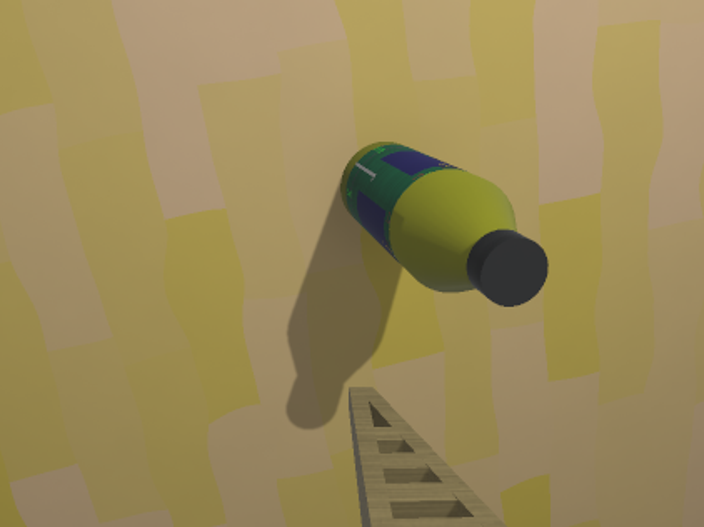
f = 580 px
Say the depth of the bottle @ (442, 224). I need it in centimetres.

27.0 cm

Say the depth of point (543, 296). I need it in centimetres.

46.9 cm

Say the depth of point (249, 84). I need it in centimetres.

35.7 cm

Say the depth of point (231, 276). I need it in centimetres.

39.7 cm

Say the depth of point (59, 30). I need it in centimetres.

31.8 cm

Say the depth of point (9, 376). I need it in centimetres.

37.9 cm

